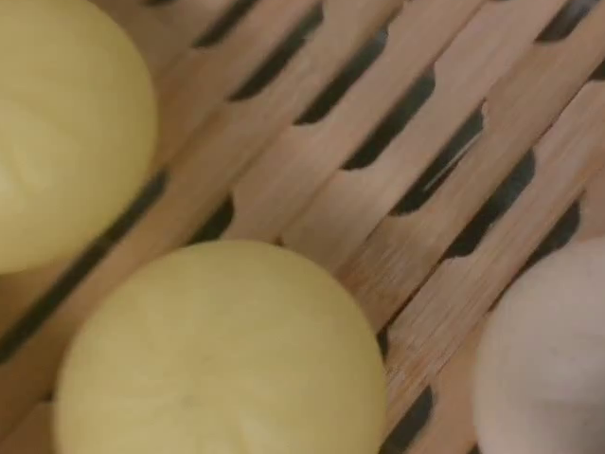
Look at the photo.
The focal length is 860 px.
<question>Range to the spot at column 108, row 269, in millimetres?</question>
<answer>roughly 180 mm</answer>
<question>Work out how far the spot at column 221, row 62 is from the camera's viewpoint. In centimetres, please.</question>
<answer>roughly 18.9 cm</answer>
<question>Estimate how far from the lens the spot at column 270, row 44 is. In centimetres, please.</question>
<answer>roughly 19.0 cm</answer>
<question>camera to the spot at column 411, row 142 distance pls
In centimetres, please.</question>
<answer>roughly 18.5 cm</answer>
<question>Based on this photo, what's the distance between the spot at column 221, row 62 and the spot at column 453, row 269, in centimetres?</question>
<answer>roughly 6.8 cm</answer>
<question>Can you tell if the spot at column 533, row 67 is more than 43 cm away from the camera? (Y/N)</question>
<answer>N</answer>
